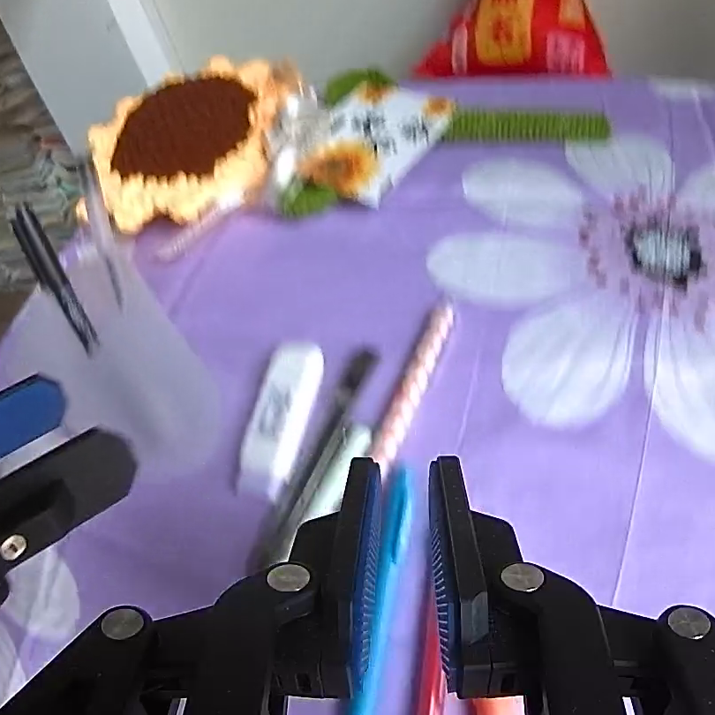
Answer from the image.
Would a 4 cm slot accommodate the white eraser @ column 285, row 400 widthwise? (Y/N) Y
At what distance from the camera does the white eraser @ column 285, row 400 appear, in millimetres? 246 mm
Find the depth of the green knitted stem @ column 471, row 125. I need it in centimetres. 36.0 cm
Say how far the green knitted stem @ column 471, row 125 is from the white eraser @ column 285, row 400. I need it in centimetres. 23.2 cm
